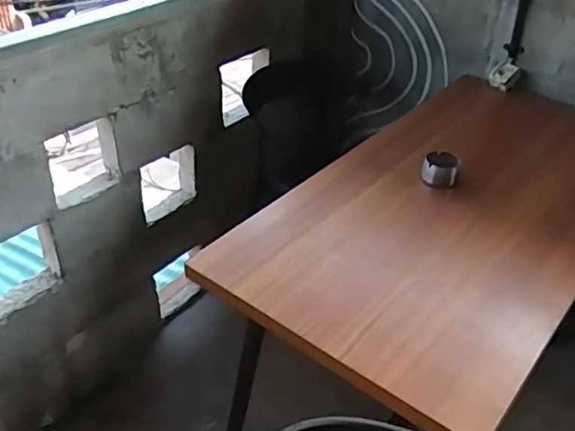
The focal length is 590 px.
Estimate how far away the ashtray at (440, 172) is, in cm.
139.4
